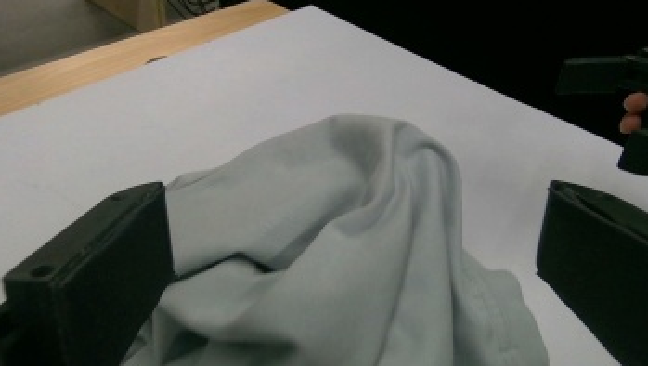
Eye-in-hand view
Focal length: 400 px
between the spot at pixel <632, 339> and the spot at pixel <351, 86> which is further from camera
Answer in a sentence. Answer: When the spot at pixel <632, 339> and the spot at pixel <351, 86> are compared by camera distance, the farther is the spot at pixel <351, 86>.
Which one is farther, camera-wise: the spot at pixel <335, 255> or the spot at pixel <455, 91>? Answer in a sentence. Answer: Of the spot at pixel <335, 255> and the spot at pixel <455, 91>, the one with the larger depth is the spot at pixel <455, 91>.
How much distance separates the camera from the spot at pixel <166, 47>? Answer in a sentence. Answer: The depth at the spot at pixel <166, 47> is 48.4 cm.
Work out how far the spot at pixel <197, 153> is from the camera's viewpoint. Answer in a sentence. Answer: The spot at pixel <197, 153> appears at a camera distance of 34.3 cm.
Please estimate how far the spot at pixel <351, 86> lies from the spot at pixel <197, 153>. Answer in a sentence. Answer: From the spot at pixel <351, 86> to the spot at pixel <197, 153> it is 19.8 cm.
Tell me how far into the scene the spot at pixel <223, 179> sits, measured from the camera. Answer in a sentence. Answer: The spot at pixel <223, 179> lies at roughly 20.5 cm from the camera.
